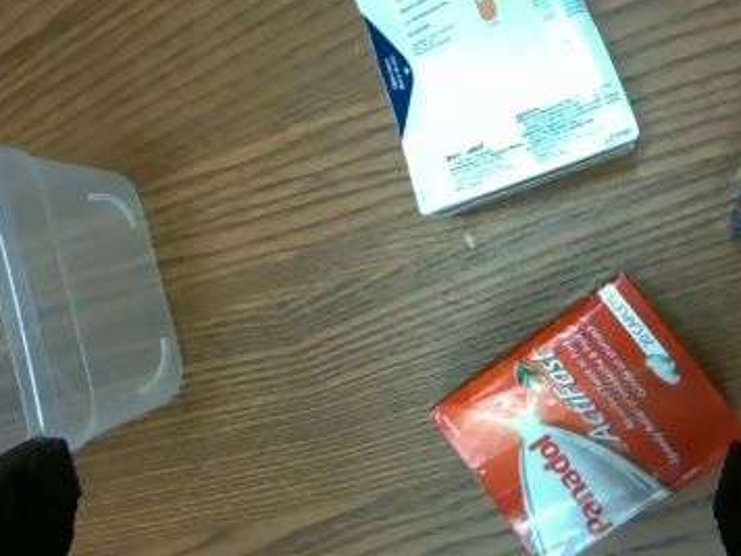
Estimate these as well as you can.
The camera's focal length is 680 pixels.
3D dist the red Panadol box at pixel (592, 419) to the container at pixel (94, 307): 18.5cm.
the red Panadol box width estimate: 8.5cm.
